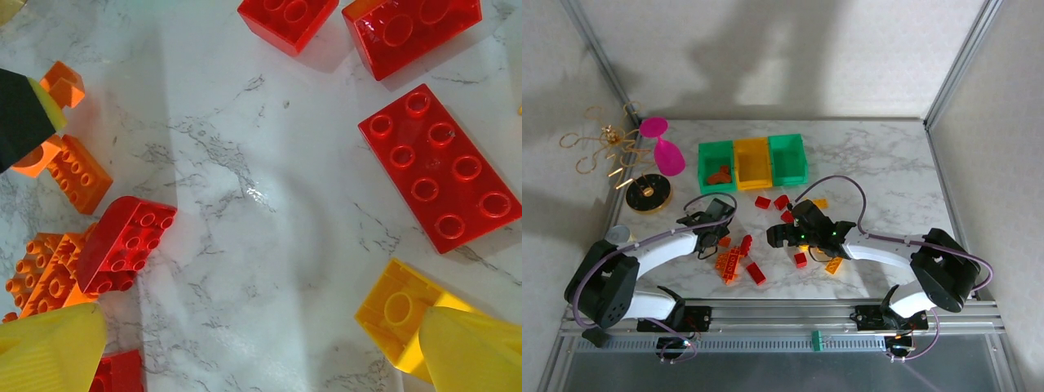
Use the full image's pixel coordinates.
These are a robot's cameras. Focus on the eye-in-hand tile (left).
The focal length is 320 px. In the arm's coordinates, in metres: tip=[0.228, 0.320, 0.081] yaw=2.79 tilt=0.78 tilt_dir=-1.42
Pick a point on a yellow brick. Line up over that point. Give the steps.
Yellow brick: at (396, 314)
Spot straight below the gripper: (324, 304)
Offset right in the image ~ 0.032 m
Offset up in the image ~ -0.001 m
Image right, in the arm's axes = (cos(yaw), sin(yaw)) = (cos(2.79), sin(2.79)) = (-0.939, 0.344)
Image up, in the arm's axes = (-sin(yaw), cos(yaw)) = (-0.344, -0.939)
Move = offset right * image right + offset up * image up = 0.032 * (-0.939, 0.344) + (-0.001) * (-0.344, -0.939) = (-0.030, 0.012) m
Target = tip + move = (0.228, 0.320) + (-0.030, 0.012) = (0.198, 0.332) m
Length of the move = sqrt((-0.030)**2 + 0.012**2) = 0.032 m
Lined up before moving (within 0.02 m)? 0.032 >= 0.02, so no
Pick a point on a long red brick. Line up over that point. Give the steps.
Long red brick: at (441, 167)
Spot straight below the gripper: (324, 304)
Offset right in the image ~ 0.054 m
Offset up in the image ~ 0.054 m
Image right, in the arm's axes = (cos(yaw), sin(yaw)) = (cos(2.79), sin(2.79)) = (-0.939, 0.344)
Image up, in the arm's axes = (-sin(yaw), cos(yaw)) = (-0.344, -0.939)
Move = offset right * image right + offset up * image up = 0.054 * (-0.939, 0.344) + 0.054 * (-0.344, -0.939) = (-0.069, -0.032) m
Target = tip + move = (0.228, 0.320) + (-0.069, -0.032) = (0.159, 0.288) m
Length of the move = sqrt((-0.069)**2 + (-0.032)**2) = 0.076 m
Lined up before moving (within 0.02 m)? 0.076 >= 0.02, so no
